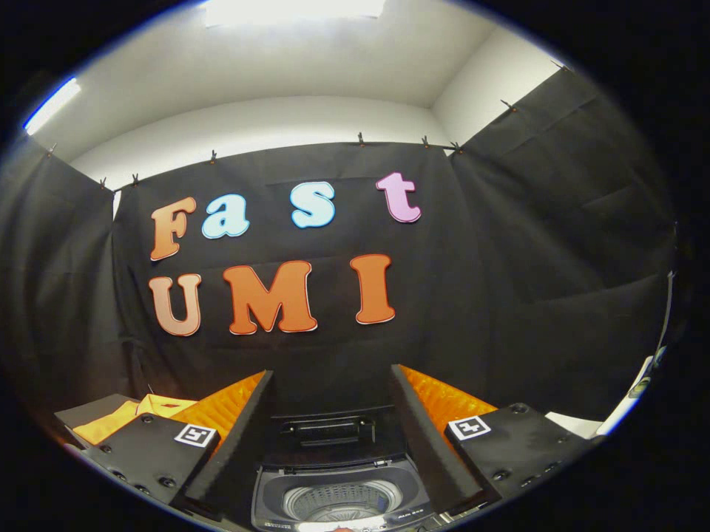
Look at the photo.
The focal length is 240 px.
Quick sanity check: the lid at pixel [328, 432] more than 630 mm out from the camera? Yes or no?
No.
The spot at pixel [431, 270] closer than 2000 mm to the lens? Yes or no?
Yes.
In this picture, how far from the camera is the spot at pixel [177, 284] (mm)? Number only.
873
How much distance separates the camera from the spot at pixel [373, 394] (mm)? Number only.
926
How far back is the spot at pixel [246, 152] relative to the spot at pixel [521, 244], as seen by the camera (mm)? Number only.
151
camera to the spot at pixel [384, 269] distance pls
Answer in mm. Number only.
1025
Depth reading at the spot at pixel [211, 217] (mm)? Number only.
951
